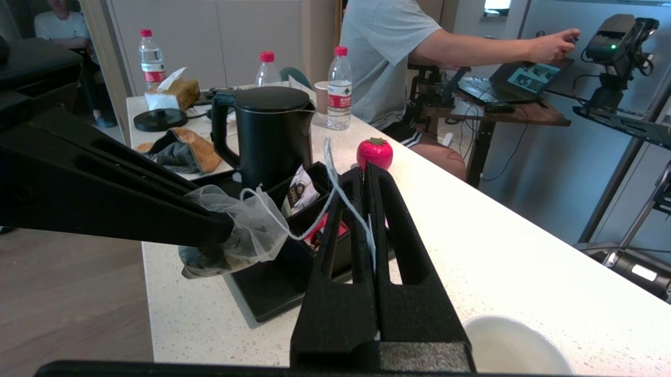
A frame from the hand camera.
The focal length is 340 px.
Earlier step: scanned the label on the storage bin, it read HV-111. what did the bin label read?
HV-111

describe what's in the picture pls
Black gripper fingers hold a string attached to a small clear bag above a light table with a black kettle, bottles and a tray, while a person sits near a laptop in the background.

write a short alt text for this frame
A robot gripper works over a white speckled table with a black kettle, water bottles and a black tray.

What's the distance to the spot at [620, 92] from the camera position, in mm? Use a full sentence.
The camera sees the spot at [620, 92] at a depth of 1101 mm.

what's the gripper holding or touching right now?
a thin, light-coloured string

Determine whether the kettle at [269, 138] is positioned farther from the camera than the tray at [273, 293].
yes

how far the tray at [273, 293] from the kettle at [269, 138]
(in mm) Use a full sentence.
The distance from the tray at [273, 293] to the kettle at [269, 138] is 230 mm.

